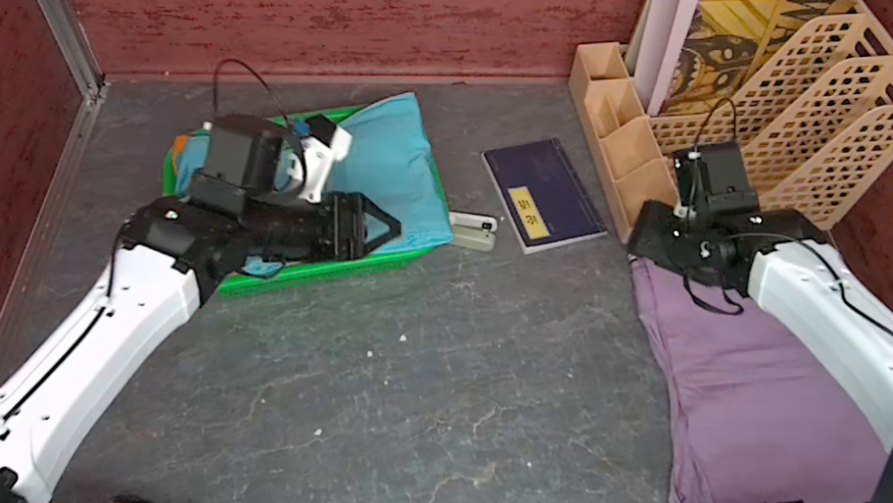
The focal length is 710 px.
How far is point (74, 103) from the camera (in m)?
1.250
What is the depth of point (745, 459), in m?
0.823
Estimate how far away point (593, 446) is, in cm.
85.3
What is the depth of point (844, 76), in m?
0.911
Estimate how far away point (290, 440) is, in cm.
85.4
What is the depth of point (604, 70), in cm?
120.2
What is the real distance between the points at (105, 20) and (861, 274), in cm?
121.7
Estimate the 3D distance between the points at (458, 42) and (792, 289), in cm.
74.1
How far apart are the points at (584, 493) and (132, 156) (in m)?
0.807
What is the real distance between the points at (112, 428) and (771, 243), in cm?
75.5
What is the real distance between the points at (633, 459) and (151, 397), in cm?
59.3
